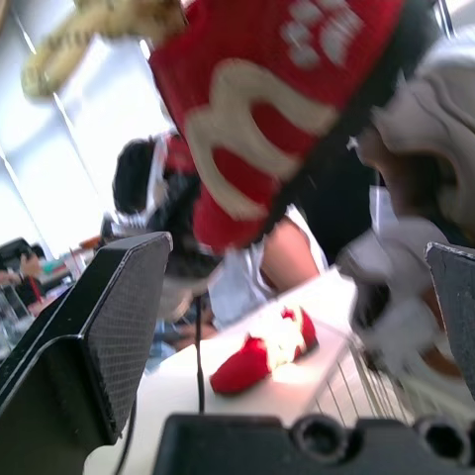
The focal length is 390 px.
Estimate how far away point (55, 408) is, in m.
0.061
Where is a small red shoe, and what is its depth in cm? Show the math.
Position in the image: (279, 341)
Edges: (210, 381), (311, 320)
Size in the image = sqrt((311 - 210)**2 + (381 - 320)**2) = 118 px
Physical size ~ 15.7 cm
Distance = focal length * physical size / size in the image = 390 * 15.7 / 118 = 51.9 cm
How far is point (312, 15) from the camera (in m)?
0.110
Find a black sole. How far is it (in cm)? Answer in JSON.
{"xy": [416, 34], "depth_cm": 11.2}
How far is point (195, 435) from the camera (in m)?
0.044
